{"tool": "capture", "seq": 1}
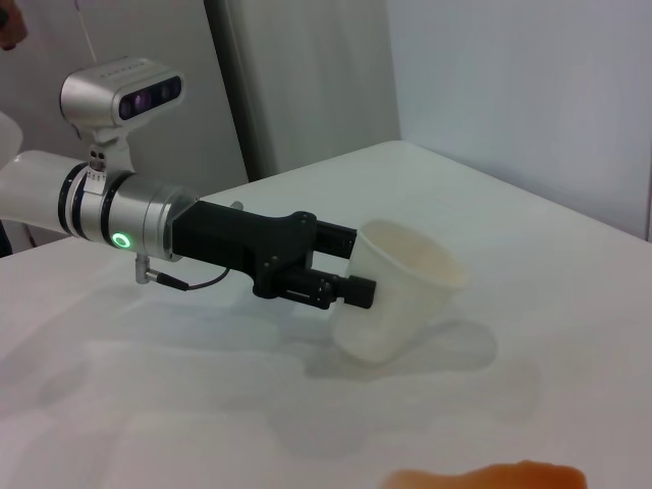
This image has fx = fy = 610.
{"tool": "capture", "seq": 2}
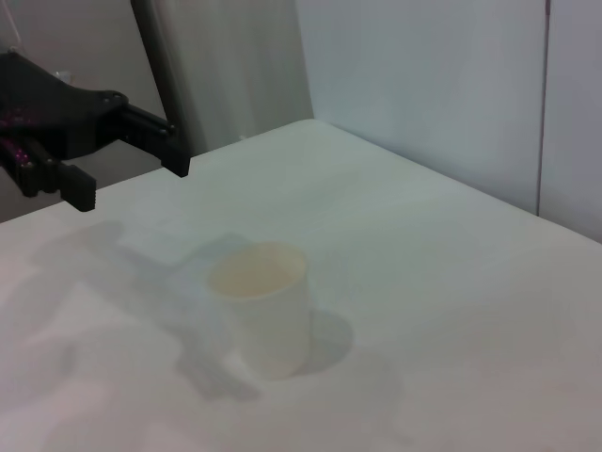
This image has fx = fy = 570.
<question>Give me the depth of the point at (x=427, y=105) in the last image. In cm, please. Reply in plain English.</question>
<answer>The depth is 65.2 centimeters.</answer>
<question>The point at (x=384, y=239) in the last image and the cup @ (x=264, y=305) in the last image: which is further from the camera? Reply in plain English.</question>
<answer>It would be the point at (x=384, y=239) in the last image.</answer>
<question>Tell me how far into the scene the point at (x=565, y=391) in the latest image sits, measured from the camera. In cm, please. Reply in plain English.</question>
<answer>About 37.5 centimeters.</answer>
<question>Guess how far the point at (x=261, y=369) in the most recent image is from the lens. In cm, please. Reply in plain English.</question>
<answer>41.4 centimeters.</answer>
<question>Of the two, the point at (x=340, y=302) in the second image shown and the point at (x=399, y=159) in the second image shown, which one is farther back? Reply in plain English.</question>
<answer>It's the point at (x=399, y=159) in the second image shown.</answer>
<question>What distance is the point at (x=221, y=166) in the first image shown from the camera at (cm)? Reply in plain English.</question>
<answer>I'd say 225.6 centimeters.</answer>
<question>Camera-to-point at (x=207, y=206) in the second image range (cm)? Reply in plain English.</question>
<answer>It's 67.8 centimeters away.</answer>
